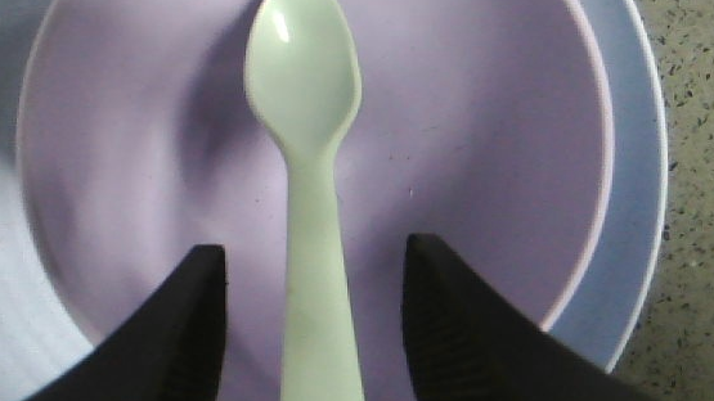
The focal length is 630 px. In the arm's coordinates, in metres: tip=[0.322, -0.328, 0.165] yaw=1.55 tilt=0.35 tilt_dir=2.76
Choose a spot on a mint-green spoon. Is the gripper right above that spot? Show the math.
Mint-green spoon: pixel (302, 77)
Where the gripper would land: (294, 242)
Gap right in the image: about 0.006 m
Gap up in the image: about 0.039 m
Image right, in the arm's axes = (cos(yaw), sin(yaw)) = (cos(1.55), sin(1.55)) = (0.021, 1.000)
Image up, in the arm's axes = (-sin(yaw), cos(yaw)) = (-1.000, 0.021)
Move = gap right * image right + gap up * image up = 0.006 * (0.021, 1.000) + 0.039 * (-1.000, 0.021) = (-0.039, 0.007) m
New position = tip + move = (0.322, -0.328) + (-0.039, 0.007) = (0.283, -0.321) m
Length of the move = sqrt((-0.039)^2 + 0.007^2) = 0.040 m
Lined up (within 0.02 m)? 0.040 >= 0.02, so no
